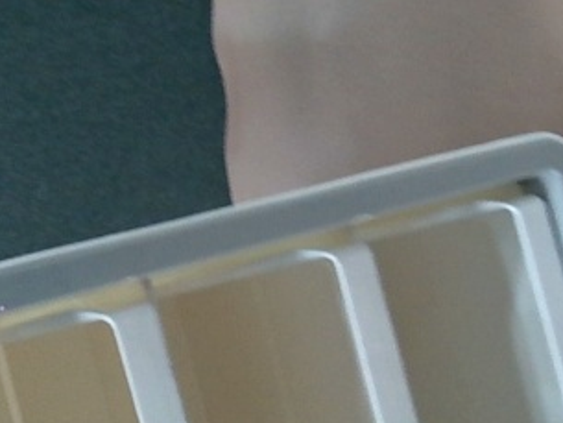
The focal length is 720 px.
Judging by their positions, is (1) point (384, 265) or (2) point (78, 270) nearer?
(2) point (78, 270)

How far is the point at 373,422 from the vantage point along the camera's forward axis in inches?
8.57

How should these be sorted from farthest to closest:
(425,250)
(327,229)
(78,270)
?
(425,250) > (327,229) > (78,270)

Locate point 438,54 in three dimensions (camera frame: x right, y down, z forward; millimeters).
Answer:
(68, -68, 314)

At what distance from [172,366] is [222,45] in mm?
441

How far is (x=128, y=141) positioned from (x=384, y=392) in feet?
8.308

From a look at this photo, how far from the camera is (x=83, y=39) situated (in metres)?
2.535

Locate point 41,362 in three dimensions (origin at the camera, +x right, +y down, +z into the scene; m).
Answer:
(-0.067, 0.042, 0.197)

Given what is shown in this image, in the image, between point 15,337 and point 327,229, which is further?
point 327,229

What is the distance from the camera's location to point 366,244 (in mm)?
217

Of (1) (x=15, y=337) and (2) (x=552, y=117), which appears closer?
(1) (x=15, y=337)

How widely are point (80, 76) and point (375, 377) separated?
2.505 m

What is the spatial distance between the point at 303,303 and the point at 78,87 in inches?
97.78

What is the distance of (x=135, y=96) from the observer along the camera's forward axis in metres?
2.636

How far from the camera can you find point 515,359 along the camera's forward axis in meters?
0.253

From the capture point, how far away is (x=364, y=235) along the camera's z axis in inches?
8.65

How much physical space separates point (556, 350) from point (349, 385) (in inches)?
2.78

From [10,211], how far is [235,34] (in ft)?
7.137

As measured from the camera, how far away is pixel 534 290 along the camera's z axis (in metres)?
0.237

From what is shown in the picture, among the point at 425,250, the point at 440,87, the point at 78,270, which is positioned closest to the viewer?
the point at 78,270

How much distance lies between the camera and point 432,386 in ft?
0.768

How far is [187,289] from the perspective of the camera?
0.659 feet

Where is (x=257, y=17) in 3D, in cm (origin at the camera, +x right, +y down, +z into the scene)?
(-1.7, -13.7, 51.4)
